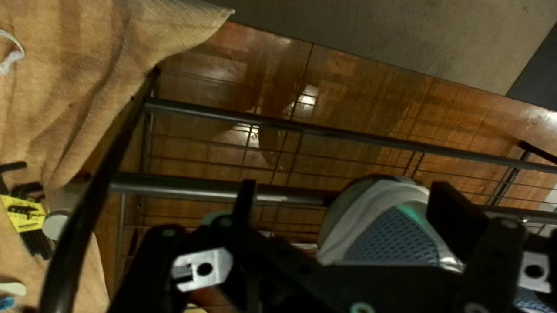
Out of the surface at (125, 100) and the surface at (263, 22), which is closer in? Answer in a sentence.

The surface at (125, 100) is closest.

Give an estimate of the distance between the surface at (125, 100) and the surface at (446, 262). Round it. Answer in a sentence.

It's about 44 cm.

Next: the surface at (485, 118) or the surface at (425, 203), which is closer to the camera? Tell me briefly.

The surface at (425, 203).

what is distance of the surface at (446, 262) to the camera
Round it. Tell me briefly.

Roughly 18 cm.

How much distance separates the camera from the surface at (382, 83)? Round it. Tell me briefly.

58 cm, roughly.

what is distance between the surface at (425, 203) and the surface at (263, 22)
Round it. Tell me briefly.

Around 113 cm.

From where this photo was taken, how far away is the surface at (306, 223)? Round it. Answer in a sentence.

I'd say 69 cm.

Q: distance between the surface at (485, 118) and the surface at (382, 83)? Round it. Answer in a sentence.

The distance is about 27 cm.

